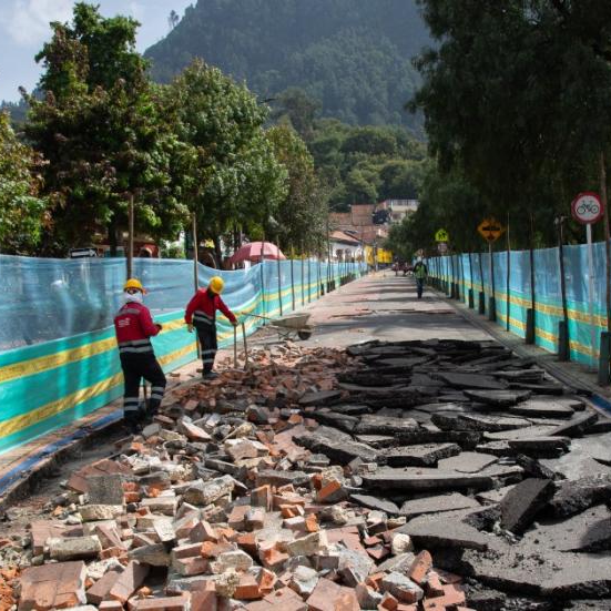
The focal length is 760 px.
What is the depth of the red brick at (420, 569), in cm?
464.5
